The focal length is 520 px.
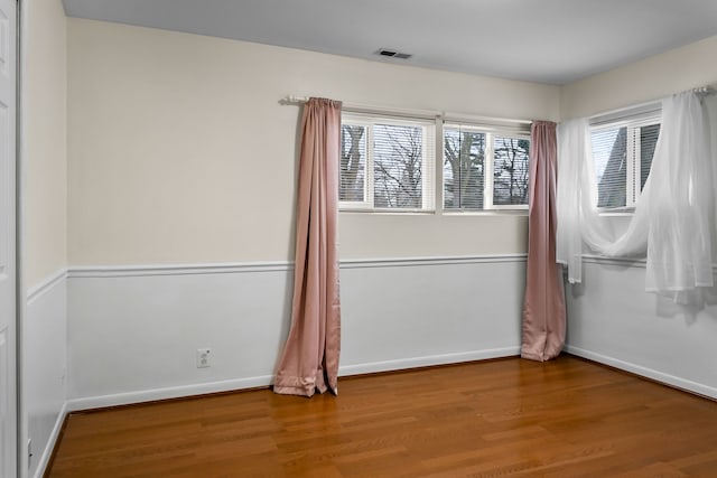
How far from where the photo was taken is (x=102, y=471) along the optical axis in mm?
2393

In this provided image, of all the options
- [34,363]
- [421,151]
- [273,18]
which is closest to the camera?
[34,363]

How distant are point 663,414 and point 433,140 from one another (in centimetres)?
244

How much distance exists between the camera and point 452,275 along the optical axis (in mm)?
4180

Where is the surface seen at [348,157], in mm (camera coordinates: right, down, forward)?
(-71, -610, 3871)

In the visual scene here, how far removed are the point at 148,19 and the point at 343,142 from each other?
4.89 feet

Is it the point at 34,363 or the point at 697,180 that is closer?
the point at 34,363

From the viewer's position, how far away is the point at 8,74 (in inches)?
68.6

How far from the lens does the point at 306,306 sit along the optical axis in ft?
11.6

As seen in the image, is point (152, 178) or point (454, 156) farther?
point (454, 156)

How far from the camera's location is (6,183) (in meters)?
1.71

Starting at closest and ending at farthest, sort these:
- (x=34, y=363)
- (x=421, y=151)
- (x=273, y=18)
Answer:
(x=34, y=363) < (x=273, y=18) < (x=421, y=151)

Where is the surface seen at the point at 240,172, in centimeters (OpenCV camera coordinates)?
(-79, -44, 348)

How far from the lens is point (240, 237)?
3.50 m

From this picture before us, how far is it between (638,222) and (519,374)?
1408mm

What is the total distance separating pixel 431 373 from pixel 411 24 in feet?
8.15

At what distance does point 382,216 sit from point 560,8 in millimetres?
1793

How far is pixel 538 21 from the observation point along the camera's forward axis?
3098 mm

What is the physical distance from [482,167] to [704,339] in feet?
6.55

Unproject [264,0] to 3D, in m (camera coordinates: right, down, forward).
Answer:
(-0.51, -1.31, 2.84)

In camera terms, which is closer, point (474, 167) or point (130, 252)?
point (130, 252)

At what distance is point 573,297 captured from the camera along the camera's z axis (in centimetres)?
445

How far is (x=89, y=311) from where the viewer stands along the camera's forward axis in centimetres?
314
